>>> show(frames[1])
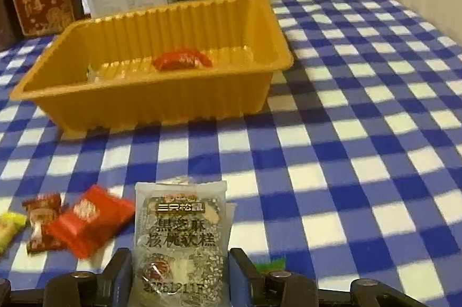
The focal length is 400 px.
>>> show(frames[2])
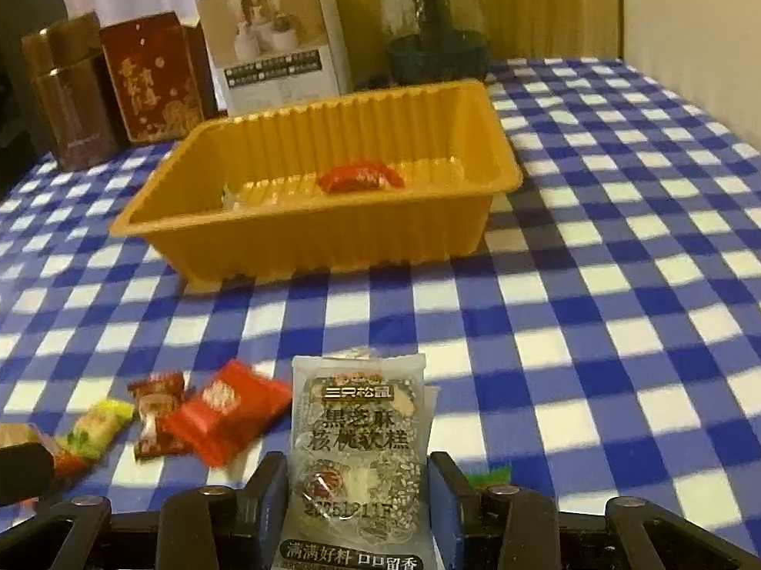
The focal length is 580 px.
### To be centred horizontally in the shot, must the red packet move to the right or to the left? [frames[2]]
Right

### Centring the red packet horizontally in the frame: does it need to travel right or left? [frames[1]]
Right

